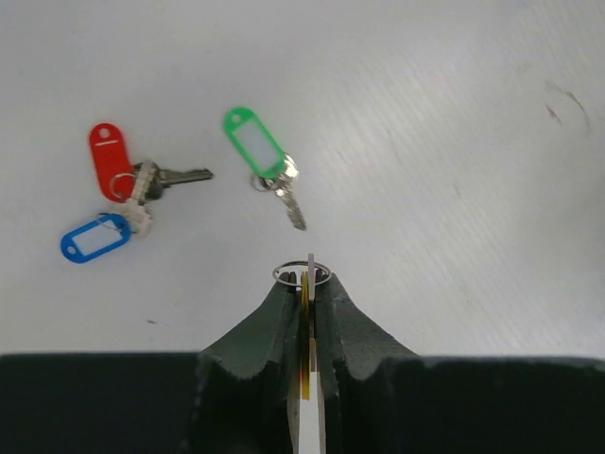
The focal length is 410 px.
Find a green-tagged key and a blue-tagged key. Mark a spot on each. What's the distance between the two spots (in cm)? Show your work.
Green-tagged key: at (251, 139), depth ≈ 25.6 cm
Blue-tagged key: at (98, 236), depth ≈ 26.2 cm
Gap in the image plane ≈ 11.6 cm
Depth gap = 26.2 − 25.6 = 0.6 cm
Total distance = √(gap in the image plane² + depth gap²) = √(11.6² + 0.6²) = 11.6 cm
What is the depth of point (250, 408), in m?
0.04
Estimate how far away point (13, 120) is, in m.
0.24
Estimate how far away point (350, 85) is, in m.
0.26
